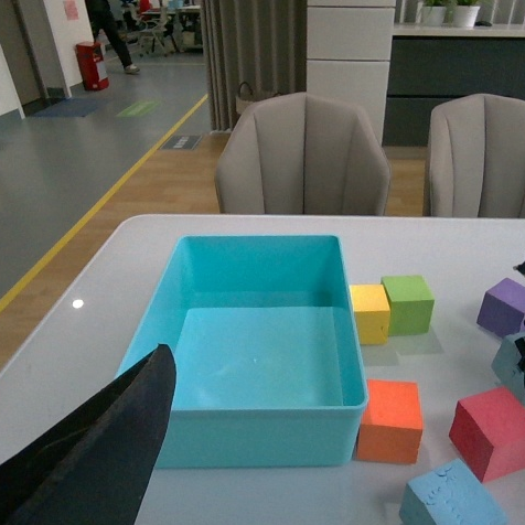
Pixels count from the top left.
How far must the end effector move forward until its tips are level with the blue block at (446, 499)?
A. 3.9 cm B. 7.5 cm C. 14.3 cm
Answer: C
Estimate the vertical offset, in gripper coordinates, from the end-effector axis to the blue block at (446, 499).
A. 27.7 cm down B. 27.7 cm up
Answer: A
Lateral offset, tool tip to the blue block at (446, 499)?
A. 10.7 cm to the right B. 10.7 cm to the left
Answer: A
